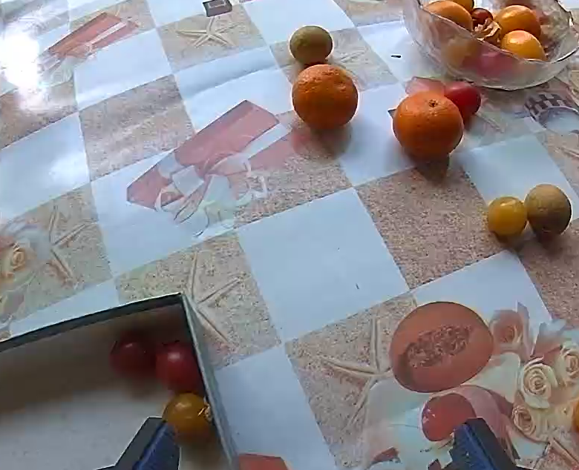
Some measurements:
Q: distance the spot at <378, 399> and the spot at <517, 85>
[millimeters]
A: around 214 mm
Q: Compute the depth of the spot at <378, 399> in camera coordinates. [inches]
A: around 7.5 in
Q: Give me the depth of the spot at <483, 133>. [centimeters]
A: around 26.3 cm
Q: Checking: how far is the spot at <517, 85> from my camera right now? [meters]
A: around 0.259 m
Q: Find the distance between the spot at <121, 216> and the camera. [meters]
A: around 0.235 m
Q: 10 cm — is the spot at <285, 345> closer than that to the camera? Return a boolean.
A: false
